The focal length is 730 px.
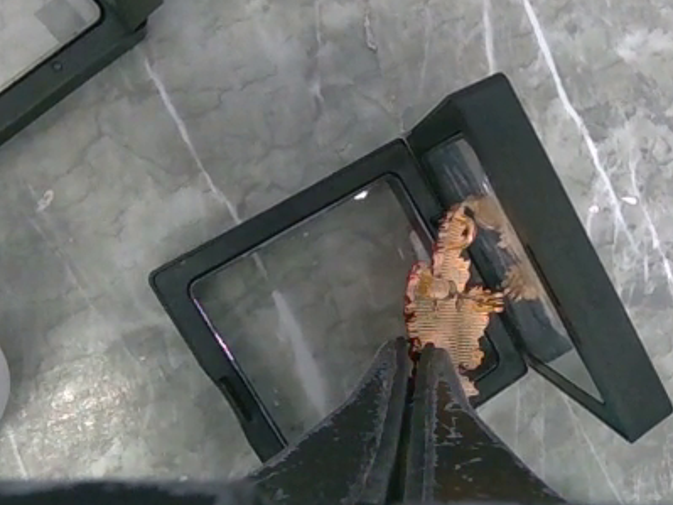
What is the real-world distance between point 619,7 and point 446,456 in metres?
0.169

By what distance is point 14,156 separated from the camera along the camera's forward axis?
7.00 inches

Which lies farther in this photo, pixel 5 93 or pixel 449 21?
pixel 449 21

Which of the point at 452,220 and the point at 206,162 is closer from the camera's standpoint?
the point at 452,220

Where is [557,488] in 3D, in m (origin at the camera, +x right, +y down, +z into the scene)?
(0.063, 0.067, 0.198)

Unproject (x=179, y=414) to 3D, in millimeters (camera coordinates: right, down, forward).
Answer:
(-37, 39, 182)

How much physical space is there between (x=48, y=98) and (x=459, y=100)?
9.8 cm

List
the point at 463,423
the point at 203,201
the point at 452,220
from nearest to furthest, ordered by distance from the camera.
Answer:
the point at 463,423 → the point at 452,220 → the point at 203,201

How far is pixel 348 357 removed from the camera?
0.189 meters

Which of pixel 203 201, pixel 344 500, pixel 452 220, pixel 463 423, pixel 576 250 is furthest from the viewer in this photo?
pixel 203 201

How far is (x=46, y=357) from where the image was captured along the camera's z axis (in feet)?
0.582

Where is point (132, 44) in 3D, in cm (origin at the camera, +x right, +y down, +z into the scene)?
(-4.6, -4.8, 18.0)

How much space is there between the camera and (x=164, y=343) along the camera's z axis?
18.2 cm

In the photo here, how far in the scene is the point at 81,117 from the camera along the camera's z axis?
18.0 centimetres

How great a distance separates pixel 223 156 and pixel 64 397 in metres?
0.067

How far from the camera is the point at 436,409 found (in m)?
0.103

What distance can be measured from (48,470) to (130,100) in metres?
0.088

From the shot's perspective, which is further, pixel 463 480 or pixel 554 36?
pixel 554 36

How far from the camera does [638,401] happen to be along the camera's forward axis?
0.126 meters

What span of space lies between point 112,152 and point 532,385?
123mm

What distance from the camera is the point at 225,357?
18.3 centimetres

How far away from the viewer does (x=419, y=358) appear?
130mm
